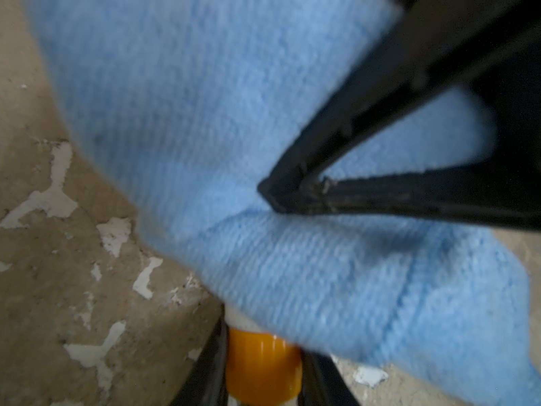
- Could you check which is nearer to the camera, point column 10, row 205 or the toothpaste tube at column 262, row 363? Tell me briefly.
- Closer: the toothpaste tube at column 262, row 363
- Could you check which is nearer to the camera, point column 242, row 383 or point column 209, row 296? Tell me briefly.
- Closer: point column 242, row 383
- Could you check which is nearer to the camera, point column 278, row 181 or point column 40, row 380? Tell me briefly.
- Closer: point column 278, row 181
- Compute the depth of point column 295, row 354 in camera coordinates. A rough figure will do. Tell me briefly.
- Approximately 8cm.
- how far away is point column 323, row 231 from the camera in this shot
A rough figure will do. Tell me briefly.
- About 6cm.
